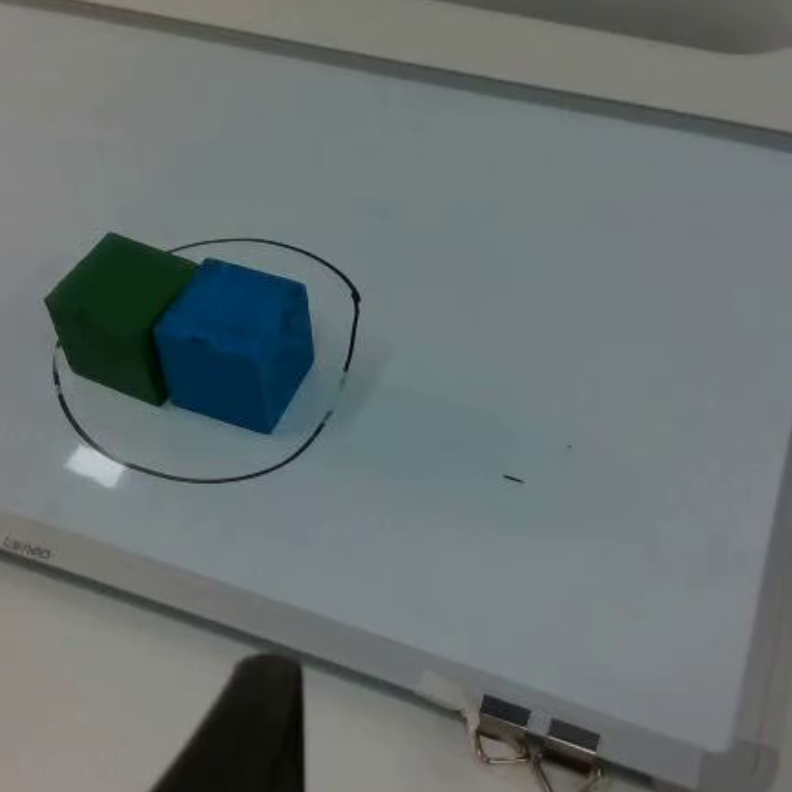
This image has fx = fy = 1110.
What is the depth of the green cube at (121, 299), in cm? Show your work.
Physical span ≈ 6.5 cm
Edges: (94, 381), (141, 242)
Span in pixels = √((141 - 94)² + (381 - 242)²) = 147 px
Depth = focal length · physical span / span in pixels = 1110 · 6.5 / 147 = 49.1 cm
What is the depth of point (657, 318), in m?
0.518
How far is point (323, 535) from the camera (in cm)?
44.8
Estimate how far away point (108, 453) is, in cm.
48.2
